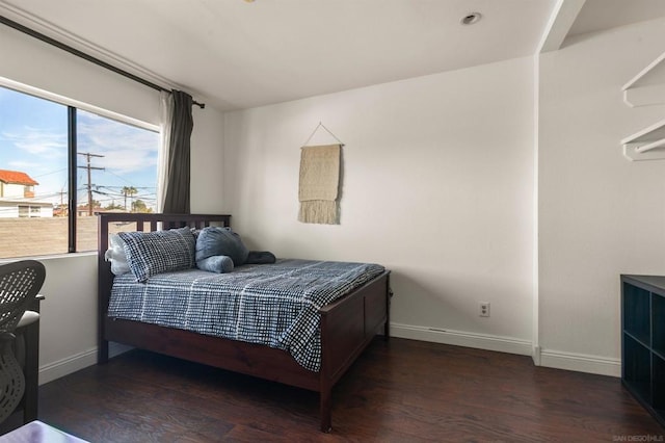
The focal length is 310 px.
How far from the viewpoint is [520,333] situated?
8.27 ft

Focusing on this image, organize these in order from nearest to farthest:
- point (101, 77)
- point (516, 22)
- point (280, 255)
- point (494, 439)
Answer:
point (494, 439) < point (516, 22) < point (101, 77) < point (280, 255)

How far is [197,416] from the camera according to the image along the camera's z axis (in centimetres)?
175

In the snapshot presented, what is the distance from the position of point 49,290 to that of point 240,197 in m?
1.89

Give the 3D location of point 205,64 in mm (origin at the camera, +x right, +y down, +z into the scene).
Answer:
(-1071, -1315, 2609)

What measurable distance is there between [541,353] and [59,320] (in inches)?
137

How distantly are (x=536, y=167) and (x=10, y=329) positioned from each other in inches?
123

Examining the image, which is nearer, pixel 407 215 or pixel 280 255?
pixel 407 215

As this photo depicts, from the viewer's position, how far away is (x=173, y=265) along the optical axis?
7.92 feet

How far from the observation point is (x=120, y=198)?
8.94 ft

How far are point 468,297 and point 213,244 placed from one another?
86.9 inches

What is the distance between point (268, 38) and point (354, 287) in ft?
6.14

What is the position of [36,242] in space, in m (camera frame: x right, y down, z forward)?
(-2.07, 0.15, 2.17)

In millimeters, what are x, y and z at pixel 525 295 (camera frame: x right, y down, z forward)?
(1556, 600, 2504)

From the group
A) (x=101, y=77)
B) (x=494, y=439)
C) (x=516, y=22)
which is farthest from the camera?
(x=101, y=77)

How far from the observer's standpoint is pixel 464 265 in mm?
2676

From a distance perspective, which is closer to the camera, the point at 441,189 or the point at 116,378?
the point at 116,378

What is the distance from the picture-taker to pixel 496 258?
2.59 metres

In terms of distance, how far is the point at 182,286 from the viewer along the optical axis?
6.73 ft

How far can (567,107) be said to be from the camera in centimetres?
225

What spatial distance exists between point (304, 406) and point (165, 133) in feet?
8.58

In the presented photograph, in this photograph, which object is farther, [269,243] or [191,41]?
[269,243]

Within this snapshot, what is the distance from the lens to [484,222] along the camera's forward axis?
2.62 m
